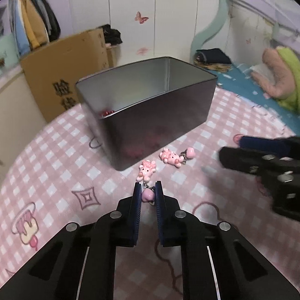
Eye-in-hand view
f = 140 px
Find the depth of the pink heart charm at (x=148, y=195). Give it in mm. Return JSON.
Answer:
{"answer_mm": 121}
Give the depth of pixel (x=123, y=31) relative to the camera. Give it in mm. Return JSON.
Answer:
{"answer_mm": 951}
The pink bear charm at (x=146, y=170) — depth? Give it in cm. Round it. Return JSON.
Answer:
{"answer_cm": 14}
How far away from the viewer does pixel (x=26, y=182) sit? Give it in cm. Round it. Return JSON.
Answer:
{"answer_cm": 13}
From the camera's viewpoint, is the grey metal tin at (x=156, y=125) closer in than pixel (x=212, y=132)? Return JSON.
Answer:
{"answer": true}
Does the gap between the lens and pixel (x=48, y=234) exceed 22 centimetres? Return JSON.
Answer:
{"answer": false}
